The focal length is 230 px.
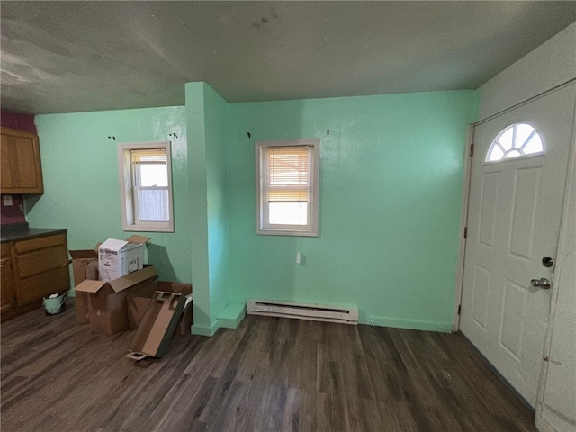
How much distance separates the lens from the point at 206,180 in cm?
223

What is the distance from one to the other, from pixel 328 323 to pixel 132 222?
2899 millimetres

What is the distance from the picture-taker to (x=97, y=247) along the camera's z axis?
269 cm

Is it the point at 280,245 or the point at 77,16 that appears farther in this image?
the point at 280,245

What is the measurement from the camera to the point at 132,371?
1898mm

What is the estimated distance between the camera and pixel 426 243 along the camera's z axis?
96.7 inches

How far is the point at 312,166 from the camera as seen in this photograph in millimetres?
2596

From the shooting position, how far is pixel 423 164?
2.39 metres

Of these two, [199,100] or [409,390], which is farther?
[199,100]

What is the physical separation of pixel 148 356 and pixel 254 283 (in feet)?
4.00

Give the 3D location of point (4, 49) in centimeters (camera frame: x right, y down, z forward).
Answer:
(-207, -121, 164)

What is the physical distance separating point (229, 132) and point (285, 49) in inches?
50.6

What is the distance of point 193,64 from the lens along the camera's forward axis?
1.85 meters

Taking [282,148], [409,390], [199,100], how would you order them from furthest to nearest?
[282,148]
[199,100]
[409,390]

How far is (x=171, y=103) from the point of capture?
2.69m

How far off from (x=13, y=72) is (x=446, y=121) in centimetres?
404

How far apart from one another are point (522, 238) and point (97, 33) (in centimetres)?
331

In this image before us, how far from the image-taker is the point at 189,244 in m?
2.97

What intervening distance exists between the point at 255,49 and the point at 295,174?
1.31 meters

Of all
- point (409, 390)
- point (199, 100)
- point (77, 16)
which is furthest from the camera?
point (199, 100)

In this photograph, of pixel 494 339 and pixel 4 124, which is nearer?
pixel 494 339

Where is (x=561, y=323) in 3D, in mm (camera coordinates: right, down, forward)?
(1691, 666, 1397)

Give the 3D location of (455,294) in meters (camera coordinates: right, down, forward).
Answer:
(1.81, 0.85, 2.43)
